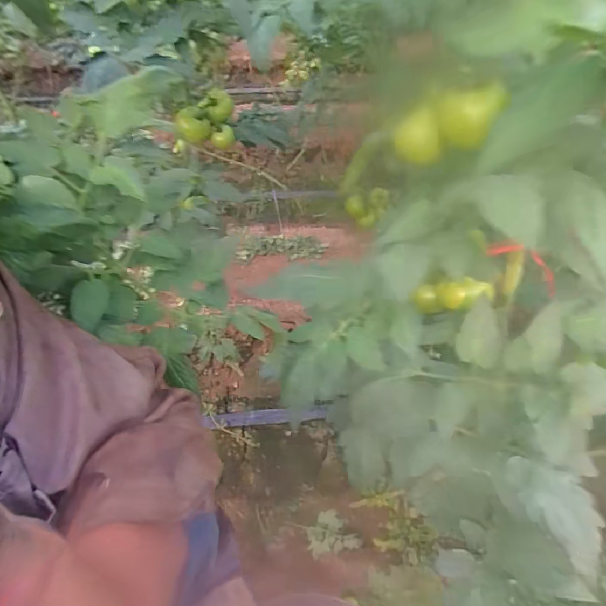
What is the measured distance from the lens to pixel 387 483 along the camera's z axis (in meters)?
1.392

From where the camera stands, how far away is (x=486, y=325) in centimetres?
44.8

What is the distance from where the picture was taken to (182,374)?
1.261ft

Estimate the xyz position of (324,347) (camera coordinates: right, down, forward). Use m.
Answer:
(0.023, 0.048, 0.449)

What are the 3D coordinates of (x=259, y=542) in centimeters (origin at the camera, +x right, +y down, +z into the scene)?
(-14.0, 76.1, 133.4)

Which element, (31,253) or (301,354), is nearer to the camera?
(31,253)

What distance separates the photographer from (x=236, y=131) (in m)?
1.026

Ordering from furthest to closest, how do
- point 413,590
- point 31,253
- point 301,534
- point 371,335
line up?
point 301,534 > point 413,590 > point 371,335 > point 31,253

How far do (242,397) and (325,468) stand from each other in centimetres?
42.0

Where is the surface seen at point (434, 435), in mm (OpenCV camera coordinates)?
(154, 155, 490)

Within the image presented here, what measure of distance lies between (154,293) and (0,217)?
6.81 inches

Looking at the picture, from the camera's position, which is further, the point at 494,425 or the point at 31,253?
the point at 494,425

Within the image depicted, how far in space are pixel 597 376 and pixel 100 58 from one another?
747mm

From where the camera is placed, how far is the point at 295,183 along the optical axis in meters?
2.681

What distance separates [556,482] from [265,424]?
4.327 feet

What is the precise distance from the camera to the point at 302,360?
45.5cm

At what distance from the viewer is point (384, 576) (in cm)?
122.4

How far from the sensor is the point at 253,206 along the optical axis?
2496mm

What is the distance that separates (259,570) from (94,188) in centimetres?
127.6

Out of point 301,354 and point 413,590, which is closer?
point 301,354

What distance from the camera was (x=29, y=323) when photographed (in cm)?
25.0

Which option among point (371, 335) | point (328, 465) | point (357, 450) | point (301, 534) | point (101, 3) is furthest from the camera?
point (328, 465)

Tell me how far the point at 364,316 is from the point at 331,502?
120.0cm
